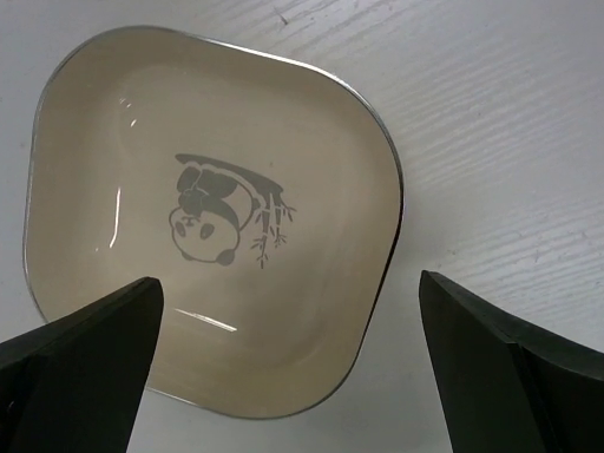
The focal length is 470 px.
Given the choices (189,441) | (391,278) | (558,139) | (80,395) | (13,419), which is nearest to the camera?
(13,419)

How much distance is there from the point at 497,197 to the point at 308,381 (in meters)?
0.114

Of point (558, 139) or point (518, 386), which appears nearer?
point (518, 386)

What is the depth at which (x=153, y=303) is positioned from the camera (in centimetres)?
14.2

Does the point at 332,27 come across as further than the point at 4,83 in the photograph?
No

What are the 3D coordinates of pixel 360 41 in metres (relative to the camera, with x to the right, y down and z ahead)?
(0.023, -0.073, 0.183)

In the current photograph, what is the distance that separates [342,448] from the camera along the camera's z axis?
0.229 meters

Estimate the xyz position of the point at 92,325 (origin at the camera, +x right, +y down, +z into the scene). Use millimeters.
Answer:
(-46, 22, 102)

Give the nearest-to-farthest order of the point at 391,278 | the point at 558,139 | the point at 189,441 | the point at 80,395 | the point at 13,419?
the point at 13,419 < the point at 80,395 < the point at 558,139 < the point at 391,278 < the point at 189,441

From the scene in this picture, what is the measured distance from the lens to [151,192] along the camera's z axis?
0.213 meters

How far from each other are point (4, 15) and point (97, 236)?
0.347 ft

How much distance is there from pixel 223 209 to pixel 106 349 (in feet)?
0.350

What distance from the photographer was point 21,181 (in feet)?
0.736

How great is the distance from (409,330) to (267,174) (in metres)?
0.094

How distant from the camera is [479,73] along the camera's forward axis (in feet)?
0.587

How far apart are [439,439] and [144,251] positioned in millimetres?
166

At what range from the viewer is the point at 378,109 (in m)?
0.188

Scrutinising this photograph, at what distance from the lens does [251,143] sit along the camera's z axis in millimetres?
199

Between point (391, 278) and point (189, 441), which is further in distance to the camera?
point (189, 441)

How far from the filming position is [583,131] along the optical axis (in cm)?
17.7

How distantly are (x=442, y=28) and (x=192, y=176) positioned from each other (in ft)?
0.392

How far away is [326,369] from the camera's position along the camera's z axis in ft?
0.697

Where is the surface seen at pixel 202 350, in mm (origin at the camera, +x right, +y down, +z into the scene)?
(-48, 60, 227)
